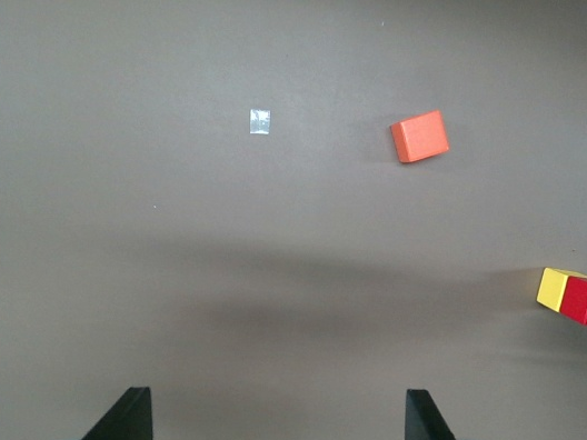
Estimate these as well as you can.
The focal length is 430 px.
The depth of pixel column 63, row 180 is 0.55 m.
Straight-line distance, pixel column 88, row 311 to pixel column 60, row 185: 0.17 m.
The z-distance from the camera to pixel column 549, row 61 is 0.54 m.
